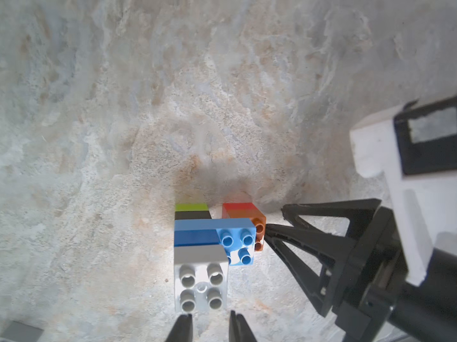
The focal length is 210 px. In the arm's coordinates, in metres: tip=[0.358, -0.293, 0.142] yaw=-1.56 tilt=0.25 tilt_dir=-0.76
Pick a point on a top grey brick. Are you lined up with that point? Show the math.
Top grey brick: at (200, 284)
Spot straight below the gripper: (204, 285)
Gap right in the picture ~ -0.002 m
Gap up in the picture ~ 0.001 m
Picture right, in the arm's axes = (cos(yaw), sin(yaw)) = (cos(-1.56), sin(-1.56)) = (0.011, -1.000)
Picture up, in the arm's axes = (-sin(yaw), cos(yaw)) = (1.000, 0.011)
Move = gap right * picture right + gap up * picture up = -0.002 * (0.011, -1.000) + 0.001 * (1.000, 0.011) = (0.001, 0.002) m
New position = tip + move = (0.358, -0.293) + (0.001, 0.002) = (0.359, -0.291) m
Distance to move = sqrt(0.001**2 + 0.002**2) = 0.002 m
Lined up (within 0.02 m)? 0.002 < 0.02, so yes
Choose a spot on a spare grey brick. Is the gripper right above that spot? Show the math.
Spare grey brick: at (18, 341)
Spot straight below the gripper: (204, 285)
Gap right in the picture ~ -0.171 m
Gap up in the picture ~ -0.107 m
Picture right, in the arm's axes = (cos(yaw), sin(yaw)) = (cos(-1.56), sin(-1.56)) = (0.011, -1.000)
Picture up, in the arm's axes = (-sin(yaw), cos(yaw)) = (1.000, 0.011)
Move = gap right * picture right + gap up * picture up = -0.171 * (0.011, -1.000) + (-0.107) * (1.000, 0.011) = (-0.109, 0.170) m
New position = tip + move = (0.358, -0.293) + (-0.109, 0.170) = (0.249, -0.123) m
Distance to move = sqrt((-0.109)**2 + 0.170**2) = 0.202 m
Lined up (within 0.02 m)? 0.202 >= 0.02, so no
